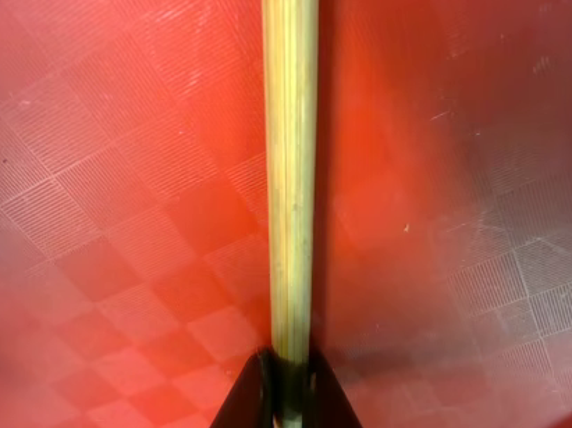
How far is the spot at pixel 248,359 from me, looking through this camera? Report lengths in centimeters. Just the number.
9.5
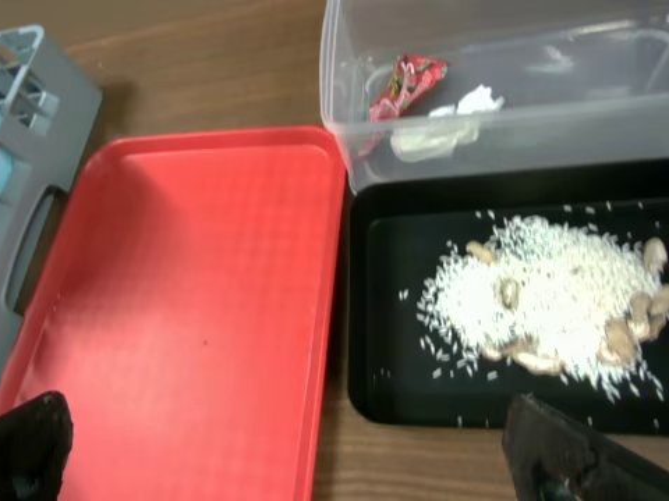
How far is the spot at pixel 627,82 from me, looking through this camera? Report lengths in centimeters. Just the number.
41.2
